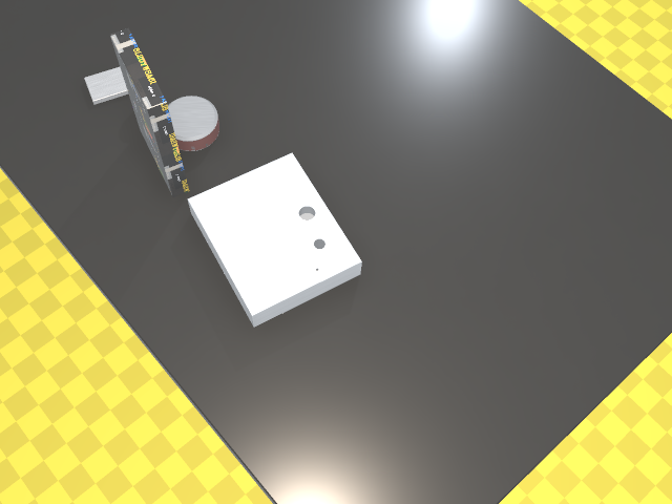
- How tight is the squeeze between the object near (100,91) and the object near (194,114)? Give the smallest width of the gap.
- around 0.076 m
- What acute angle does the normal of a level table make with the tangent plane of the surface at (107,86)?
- around 90 deg
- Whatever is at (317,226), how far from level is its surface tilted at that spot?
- around 0 deg
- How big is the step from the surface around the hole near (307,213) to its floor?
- around 0.019 m
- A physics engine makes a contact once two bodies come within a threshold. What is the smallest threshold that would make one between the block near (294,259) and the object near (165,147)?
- around 0.036 m
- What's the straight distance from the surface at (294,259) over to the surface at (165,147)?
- around 0.231 m
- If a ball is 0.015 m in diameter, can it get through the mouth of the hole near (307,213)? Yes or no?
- yes
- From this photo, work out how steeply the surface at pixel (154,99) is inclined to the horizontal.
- around 1 deg
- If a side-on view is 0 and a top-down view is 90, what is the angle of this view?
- around 62 deg
